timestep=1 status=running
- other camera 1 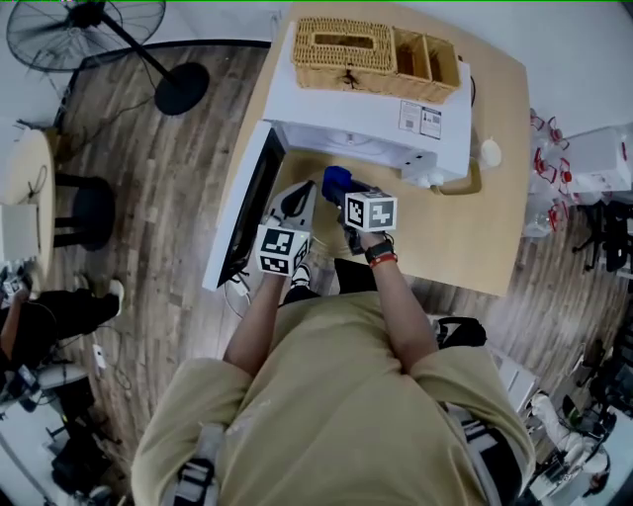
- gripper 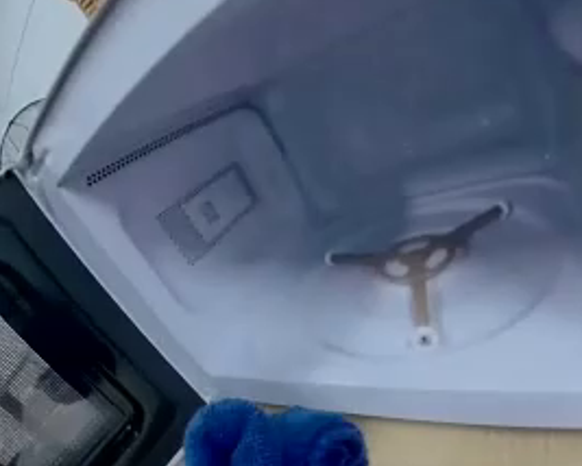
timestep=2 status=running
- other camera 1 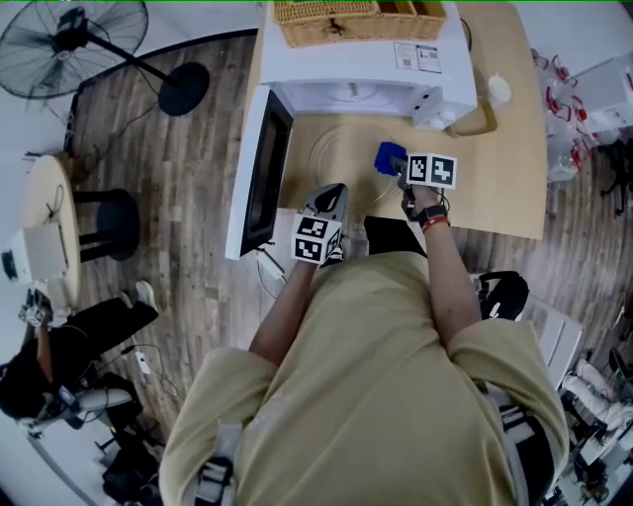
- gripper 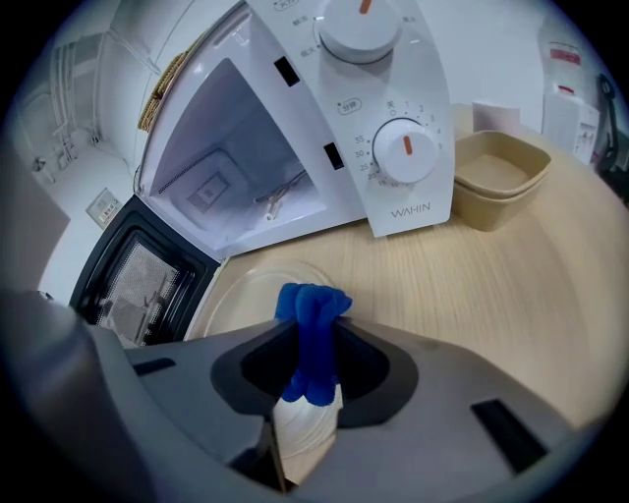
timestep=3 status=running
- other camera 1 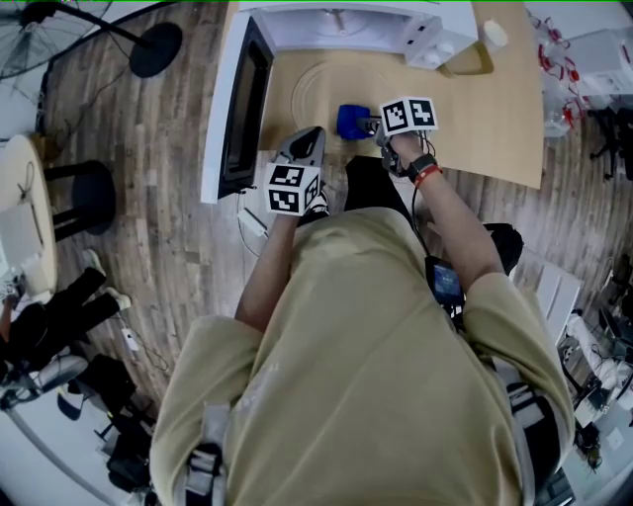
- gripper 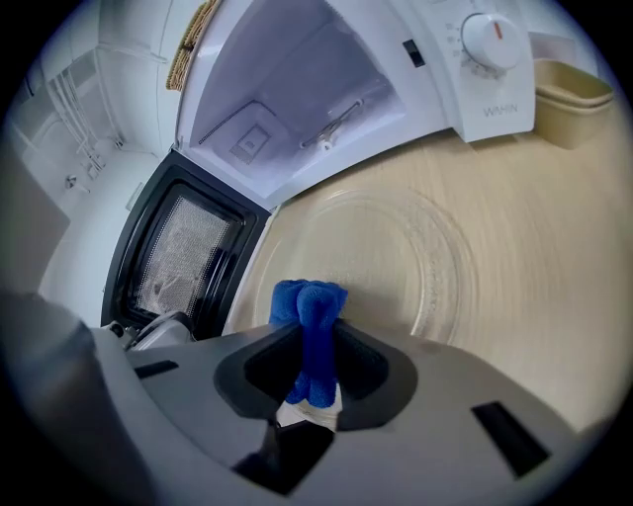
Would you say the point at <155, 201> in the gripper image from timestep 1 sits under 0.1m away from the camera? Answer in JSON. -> {"answer": false}
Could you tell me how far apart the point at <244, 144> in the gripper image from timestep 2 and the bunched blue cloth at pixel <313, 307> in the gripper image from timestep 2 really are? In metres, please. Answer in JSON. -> {"answer_m": 0.462}
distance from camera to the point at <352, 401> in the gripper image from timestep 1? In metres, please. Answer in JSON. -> {"answer_m": 0.175}
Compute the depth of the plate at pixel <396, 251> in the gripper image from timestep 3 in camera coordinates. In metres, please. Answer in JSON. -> {"answer_m": 0.116}
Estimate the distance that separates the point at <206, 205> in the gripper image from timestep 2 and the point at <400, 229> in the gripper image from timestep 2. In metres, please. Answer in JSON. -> {"answer_m": 0.412}
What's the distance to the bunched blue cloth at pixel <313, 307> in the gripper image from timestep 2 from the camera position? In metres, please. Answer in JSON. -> {"answer_m": 0.098}
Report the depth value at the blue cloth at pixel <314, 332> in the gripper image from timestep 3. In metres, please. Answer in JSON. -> {"answer_m": 0.095}
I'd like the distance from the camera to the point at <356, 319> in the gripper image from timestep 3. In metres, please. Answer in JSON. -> {"answer_m": 0.114}
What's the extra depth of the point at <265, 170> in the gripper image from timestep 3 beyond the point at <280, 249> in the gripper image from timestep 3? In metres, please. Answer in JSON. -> {"answer_m": 0.068}
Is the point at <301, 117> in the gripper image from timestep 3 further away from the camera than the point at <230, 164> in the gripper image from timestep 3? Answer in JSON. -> {"answer": true}
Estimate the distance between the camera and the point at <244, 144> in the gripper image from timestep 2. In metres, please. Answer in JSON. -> {"answer_m": 0.346}
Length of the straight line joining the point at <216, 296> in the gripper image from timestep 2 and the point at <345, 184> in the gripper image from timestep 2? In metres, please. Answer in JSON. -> {"answer_m": 0.315}
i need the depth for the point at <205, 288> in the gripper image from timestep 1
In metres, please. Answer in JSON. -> {"answer_m": 0.283}
